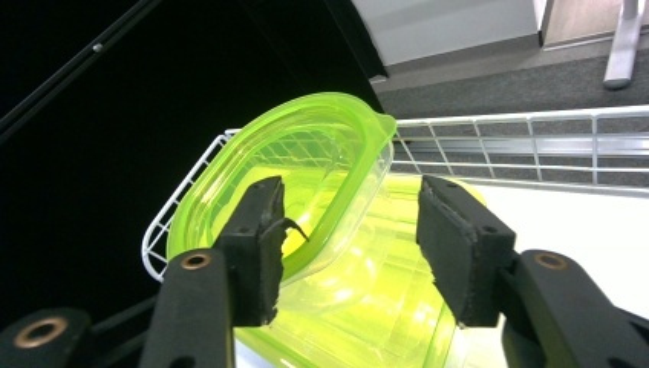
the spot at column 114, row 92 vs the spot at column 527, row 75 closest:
the spot at column 114, row 92
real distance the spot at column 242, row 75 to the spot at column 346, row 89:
1.6 ft
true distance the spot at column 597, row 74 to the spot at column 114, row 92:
5.4 ft
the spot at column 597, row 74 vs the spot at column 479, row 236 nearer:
the spot at column 479, row 236
